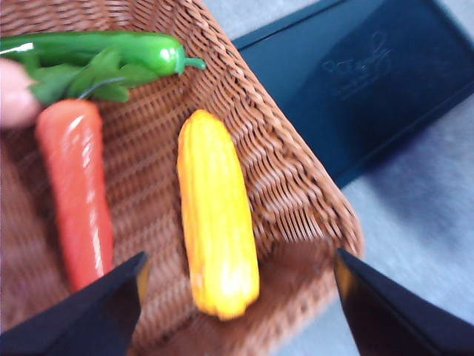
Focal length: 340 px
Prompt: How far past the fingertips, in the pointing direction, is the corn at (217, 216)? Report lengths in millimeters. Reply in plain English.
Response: Along the tool axis, the corn at (217, 216) sits beyond the tool tip by 85 mm.

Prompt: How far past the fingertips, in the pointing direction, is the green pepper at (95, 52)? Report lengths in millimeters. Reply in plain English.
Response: Along the tool axis, the green pepper at (95, 52) sits beyond the tool tip by 146 mm.

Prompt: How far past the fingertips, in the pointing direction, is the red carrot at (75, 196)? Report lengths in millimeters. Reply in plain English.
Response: Along the tool axis, the red carrot at (75, 196) sits beyond the tool tip by 89 mm.

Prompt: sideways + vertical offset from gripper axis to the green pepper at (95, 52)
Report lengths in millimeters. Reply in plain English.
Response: Aligning the claw with the green pepper at (95, 52) in the tool frame takes 103 mm left and 71 mm up.

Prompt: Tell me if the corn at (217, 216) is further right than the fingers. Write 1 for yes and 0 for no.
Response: 0

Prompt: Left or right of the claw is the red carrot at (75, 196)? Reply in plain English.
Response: From the hand's current position, the red carrot at (75, 196) is to the left.

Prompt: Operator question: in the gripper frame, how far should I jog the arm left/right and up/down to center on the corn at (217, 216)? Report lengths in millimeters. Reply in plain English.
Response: The in-plane displacement from the gripper axis to the corn at (217, 216) amounts to 17 mm left and 25 mm down.

